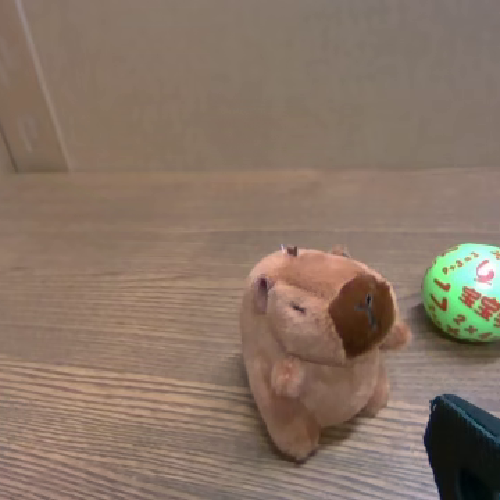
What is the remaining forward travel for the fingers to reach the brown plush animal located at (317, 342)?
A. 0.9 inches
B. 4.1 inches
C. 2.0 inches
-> B. 4.1 inches
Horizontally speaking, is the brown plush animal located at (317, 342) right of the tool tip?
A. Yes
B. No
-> A. Yes
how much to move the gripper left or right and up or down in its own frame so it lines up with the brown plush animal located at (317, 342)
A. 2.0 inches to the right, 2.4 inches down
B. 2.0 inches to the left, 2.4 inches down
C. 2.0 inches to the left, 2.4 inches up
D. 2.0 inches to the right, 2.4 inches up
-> A. 2.0 inches to the right, 2.4 inches down
